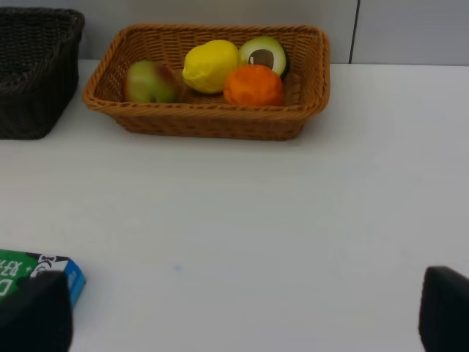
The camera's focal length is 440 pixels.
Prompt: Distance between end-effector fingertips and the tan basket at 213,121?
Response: Approximately 416mm

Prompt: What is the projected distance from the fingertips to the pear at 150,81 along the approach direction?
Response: Approximately 434mm

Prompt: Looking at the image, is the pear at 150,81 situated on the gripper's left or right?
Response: Left

